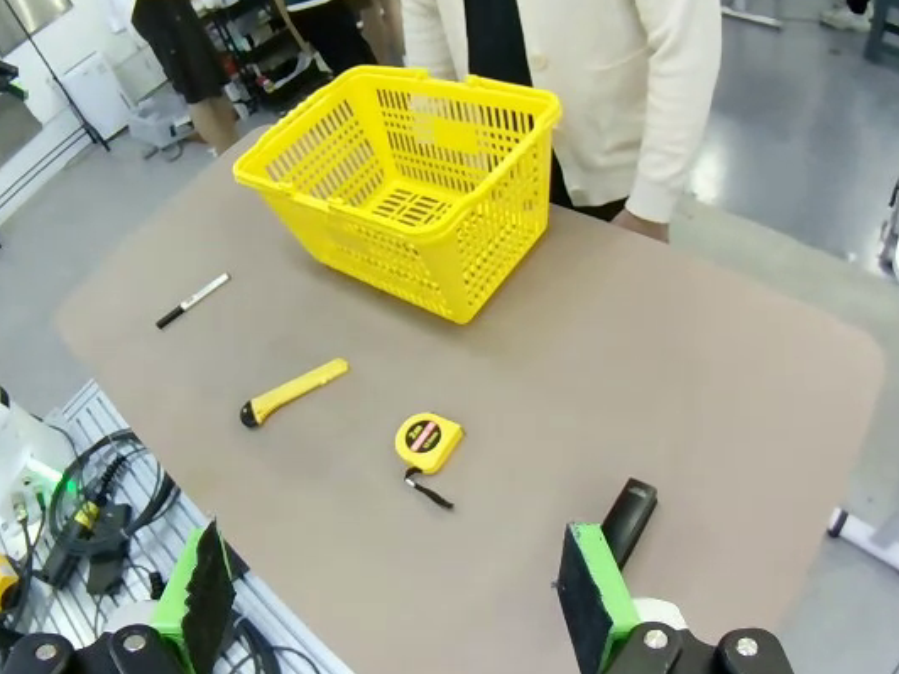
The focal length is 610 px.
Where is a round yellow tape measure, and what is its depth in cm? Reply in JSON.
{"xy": [426, 438], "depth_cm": 62.5}
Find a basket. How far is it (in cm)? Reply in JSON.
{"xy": [408, 176], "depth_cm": 90.7}
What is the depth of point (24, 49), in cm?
342.5
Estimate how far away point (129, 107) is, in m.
4.044
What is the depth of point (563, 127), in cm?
80.1
